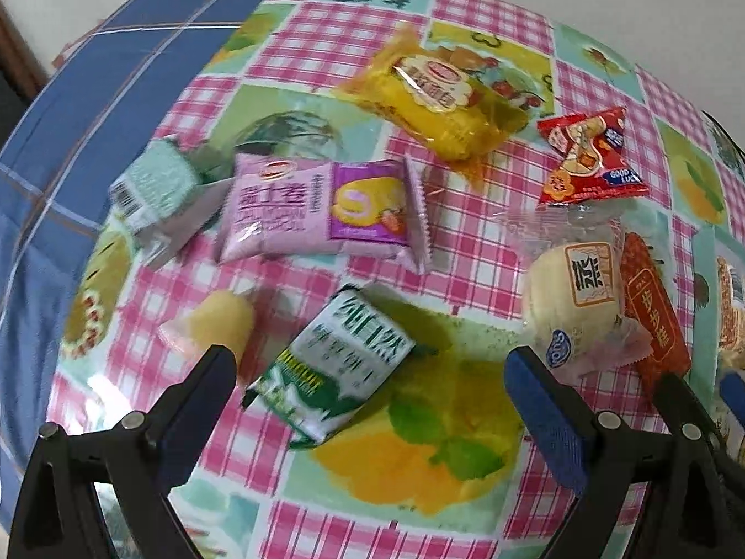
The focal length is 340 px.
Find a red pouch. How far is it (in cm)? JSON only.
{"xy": [591, 170], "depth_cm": 16.1}
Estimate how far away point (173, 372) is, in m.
0.156
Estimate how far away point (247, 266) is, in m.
0.178
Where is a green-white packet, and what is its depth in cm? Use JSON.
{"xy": [337, 362], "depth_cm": 13.8}
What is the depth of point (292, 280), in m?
0.177
